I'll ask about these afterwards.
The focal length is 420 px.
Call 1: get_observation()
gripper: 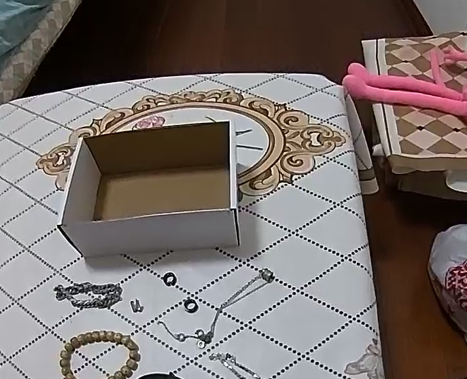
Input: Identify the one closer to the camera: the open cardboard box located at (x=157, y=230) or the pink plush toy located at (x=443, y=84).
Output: the open cardboard box
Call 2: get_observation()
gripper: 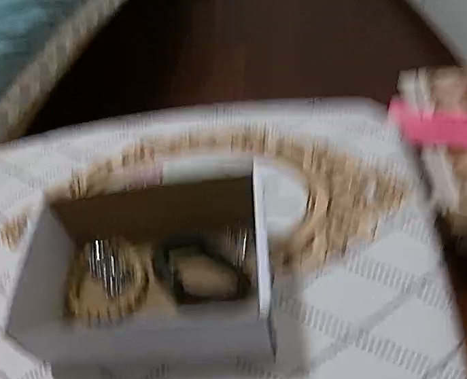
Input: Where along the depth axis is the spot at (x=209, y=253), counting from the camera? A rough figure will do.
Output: 32 centimeters
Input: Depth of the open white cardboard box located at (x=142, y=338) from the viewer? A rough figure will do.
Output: 24 centimeters
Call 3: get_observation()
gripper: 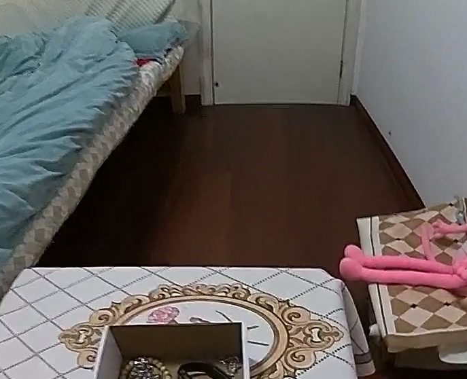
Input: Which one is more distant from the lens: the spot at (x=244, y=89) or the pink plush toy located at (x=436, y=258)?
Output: the spot at (x=244, y=89)
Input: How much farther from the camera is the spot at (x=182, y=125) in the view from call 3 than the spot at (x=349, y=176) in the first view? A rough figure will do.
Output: 194 centimeters
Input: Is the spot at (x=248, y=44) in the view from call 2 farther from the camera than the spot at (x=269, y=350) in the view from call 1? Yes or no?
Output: yes
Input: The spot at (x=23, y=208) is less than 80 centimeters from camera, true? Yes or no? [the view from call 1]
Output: yes
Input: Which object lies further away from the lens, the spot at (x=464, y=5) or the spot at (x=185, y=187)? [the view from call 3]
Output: the spot at (x=185, y=187)
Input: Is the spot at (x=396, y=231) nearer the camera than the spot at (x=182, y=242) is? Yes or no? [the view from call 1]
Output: no
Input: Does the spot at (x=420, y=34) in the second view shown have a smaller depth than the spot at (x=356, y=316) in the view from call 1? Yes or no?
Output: no
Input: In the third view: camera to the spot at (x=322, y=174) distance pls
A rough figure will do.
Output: 187 centimeters
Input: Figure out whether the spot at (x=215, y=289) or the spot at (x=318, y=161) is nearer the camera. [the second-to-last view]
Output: the spot at (x=215, y=289)
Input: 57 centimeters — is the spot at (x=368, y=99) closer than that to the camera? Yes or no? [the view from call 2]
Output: no
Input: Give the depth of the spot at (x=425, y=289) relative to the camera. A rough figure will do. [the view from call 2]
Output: 29 centimeters
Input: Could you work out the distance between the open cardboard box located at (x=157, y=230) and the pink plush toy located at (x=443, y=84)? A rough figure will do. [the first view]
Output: 84 centimeters
